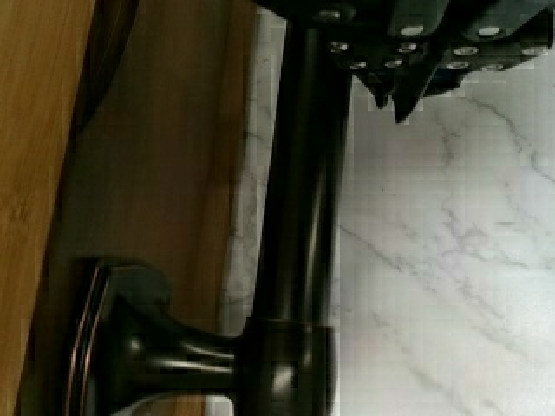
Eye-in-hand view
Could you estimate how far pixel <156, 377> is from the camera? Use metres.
0.128

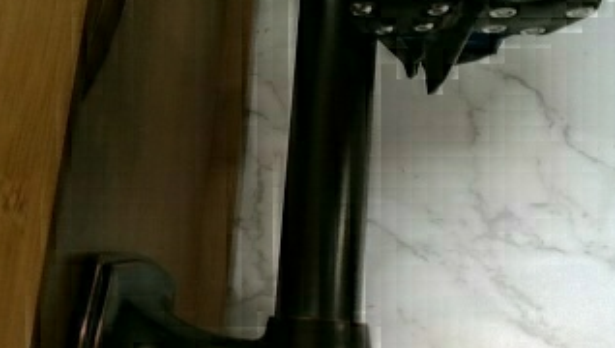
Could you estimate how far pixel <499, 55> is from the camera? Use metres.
0.233

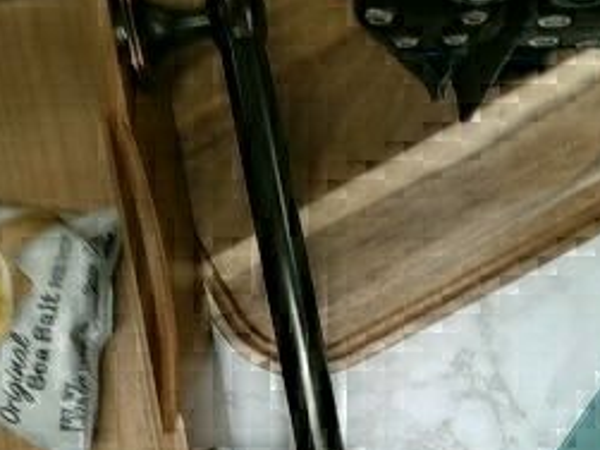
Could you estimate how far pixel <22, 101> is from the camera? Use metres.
0.402

